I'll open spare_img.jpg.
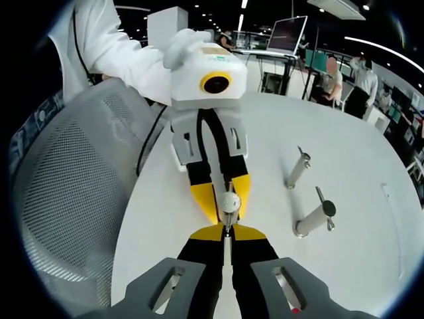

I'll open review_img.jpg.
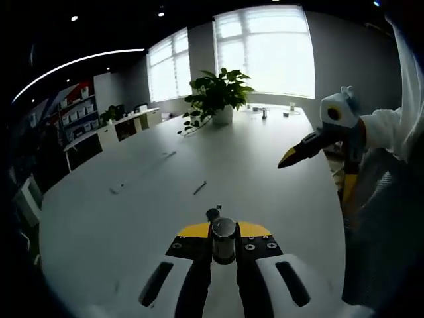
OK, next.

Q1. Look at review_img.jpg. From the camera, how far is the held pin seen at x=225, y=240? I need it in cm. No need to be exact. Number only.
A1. 10

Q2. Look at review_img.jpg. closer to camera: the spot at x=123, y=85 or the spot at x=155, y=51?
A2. spot at x=155, y=51

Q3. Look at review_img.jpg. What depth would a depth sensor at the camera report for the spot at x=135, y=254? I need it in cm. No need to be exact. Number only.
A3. 18

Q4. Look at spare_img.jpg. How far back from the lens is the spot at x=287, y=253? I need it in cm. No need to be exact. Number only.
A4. 13

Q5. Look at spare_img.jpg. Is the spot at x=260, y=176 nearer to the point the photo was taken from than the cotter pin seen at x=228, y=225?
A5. no

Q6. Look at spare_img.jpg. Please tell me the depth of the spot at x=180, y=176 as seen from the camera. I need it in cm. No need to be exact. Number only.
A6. 21

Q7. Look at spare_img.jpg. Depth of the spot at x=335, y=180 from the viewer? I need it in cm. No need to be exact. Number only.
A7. 20

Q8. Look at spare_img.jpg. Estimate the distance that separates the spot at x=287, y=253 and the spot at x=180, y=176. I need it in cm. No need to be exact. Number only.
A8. 18

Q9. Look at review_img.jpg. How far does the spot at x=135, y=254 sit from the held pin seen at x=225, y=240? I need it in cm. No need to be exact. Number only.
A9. 20

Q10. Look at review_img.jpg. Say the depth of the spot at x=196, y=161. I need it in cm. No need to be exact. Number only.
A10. 46

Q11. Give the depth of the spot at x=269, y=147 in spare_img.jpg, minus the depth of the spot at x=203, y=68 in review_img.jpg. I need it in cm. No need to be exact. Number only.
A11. -207

